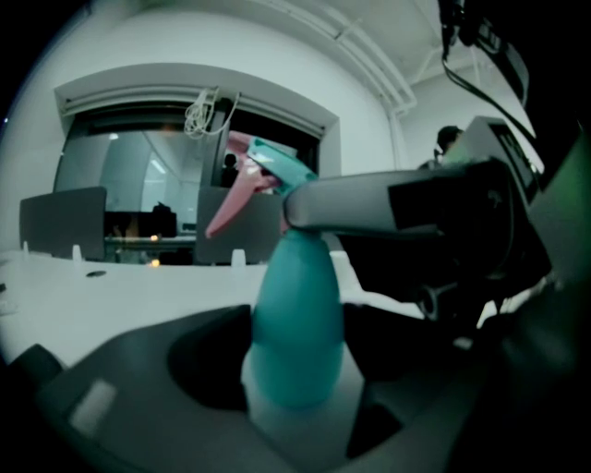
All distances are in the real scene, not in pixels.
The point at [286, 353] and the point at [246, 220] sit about 41.5 cm from each other.
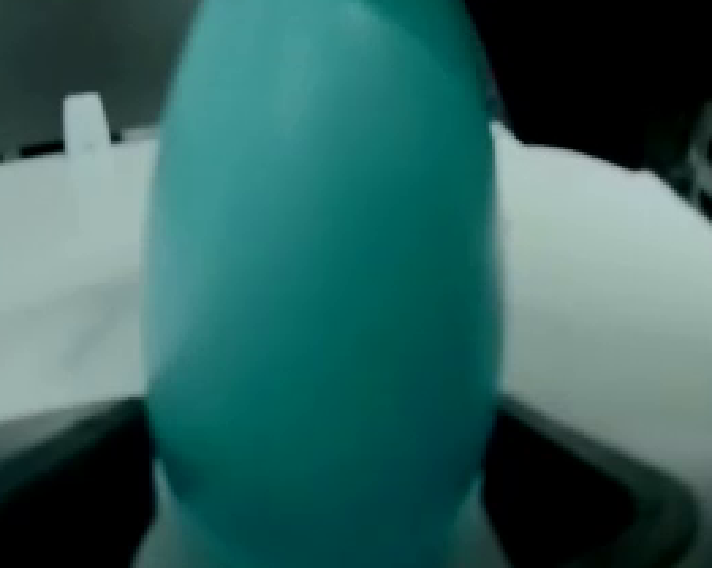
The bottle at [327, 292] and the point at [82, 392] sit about 12.8 cm from each other.
